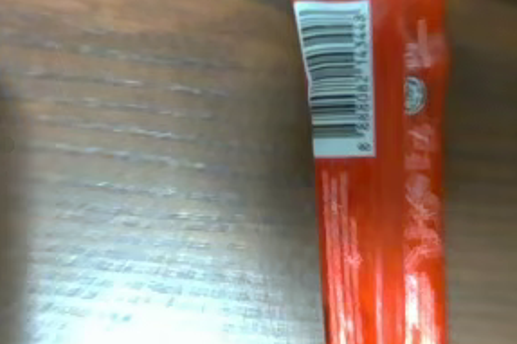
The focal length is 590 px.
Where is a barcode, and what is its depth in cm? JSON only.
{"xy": [334, 24], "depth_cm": 12.3}
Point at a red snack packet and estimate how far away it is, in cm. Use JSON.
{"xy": [370, 4], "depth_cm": 12.3}
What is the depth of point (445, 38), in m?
0.13
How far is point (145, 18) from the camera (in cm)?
12.7
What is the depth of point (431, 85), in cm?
12.8
